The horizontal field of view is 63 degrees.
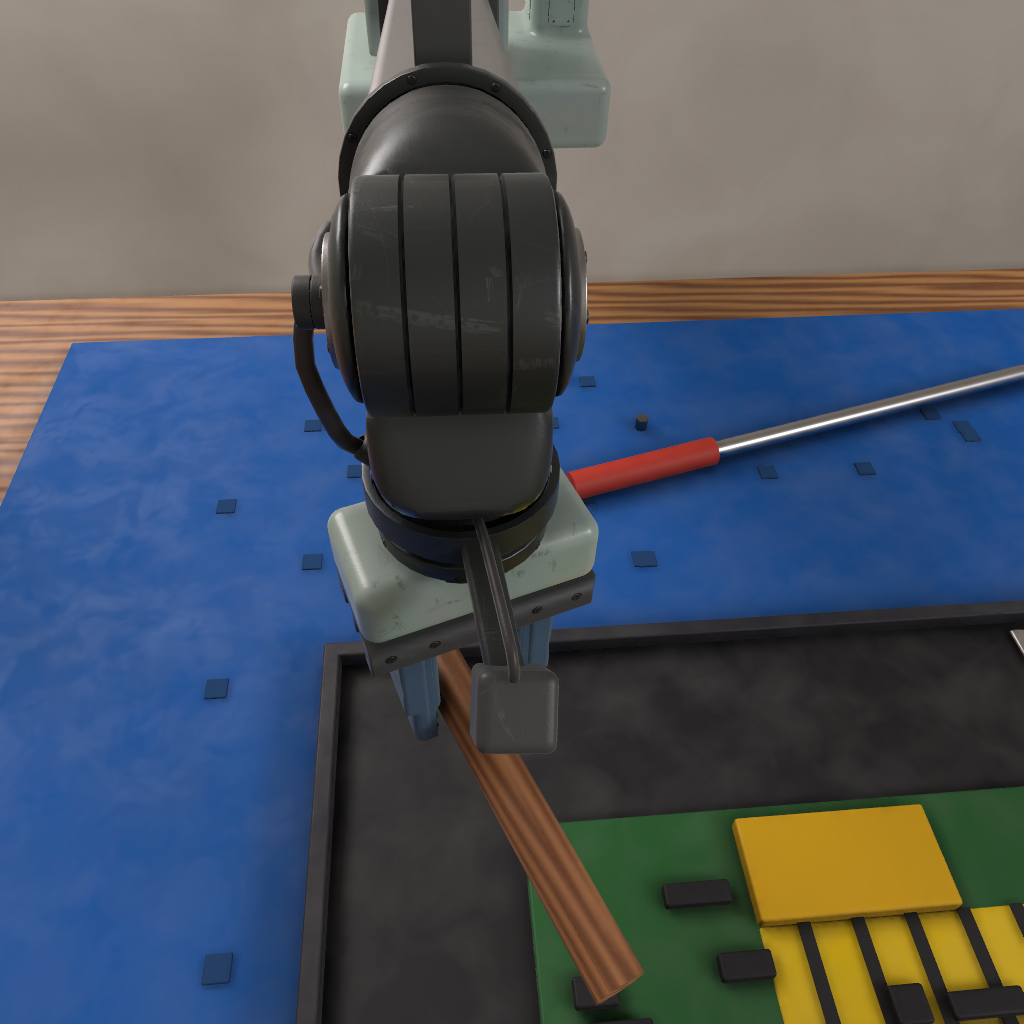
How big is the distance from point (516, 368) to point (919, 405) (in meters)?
0.717

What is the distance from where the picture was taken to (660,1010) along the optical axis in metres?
0.453

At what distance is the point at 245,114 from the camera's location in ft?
6.216

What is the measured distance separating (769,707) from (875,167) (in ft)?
6.497

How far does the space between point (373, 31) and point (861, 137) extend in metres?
1.478

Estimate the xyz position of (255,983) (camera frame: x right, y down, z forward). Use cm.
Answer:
(-14.6, 26.8, 47.6)

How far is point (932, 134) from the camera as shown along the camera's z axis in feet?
6.787

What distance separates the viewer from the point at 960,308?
96.4cm

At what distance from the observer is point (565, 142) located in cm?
111.6

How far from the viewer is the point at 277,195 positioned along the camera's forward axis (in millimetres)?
2041

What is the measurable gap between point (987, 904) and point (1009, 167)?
7.337 feet

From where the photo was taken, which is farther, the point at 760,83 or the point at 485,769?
the point at 760,83

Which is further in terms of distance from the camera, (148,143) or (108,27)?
(148,143)

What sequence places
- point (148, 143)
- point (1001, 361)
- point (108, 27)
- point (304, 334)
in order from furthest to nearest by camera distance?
1. point (148, 143)
2. point (108, 27)
3. point (1001, 361)
4. point (304, 334)

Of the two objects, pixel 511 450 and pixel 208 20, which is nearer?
pixel 511 450

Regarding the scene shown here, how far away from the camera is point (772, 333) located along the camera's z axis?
90.5cm

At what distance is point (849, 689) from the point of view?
1.960 ft

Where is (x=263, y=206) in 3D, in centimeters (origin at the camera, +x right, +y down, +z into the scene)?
(-61.2, -75.2, 205.8)

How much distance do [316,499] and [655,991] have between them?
1.503 ft

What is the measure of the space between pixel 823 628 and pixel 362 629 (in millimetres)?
429

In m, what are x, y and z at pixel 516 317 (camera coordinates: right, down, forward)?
(0.001, -0.050, 0.214)

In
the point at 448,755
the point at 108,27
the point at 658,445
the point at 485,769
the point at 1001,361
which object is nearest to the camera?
the point at 485,769

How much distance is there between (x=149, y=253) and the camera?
6.968 feet
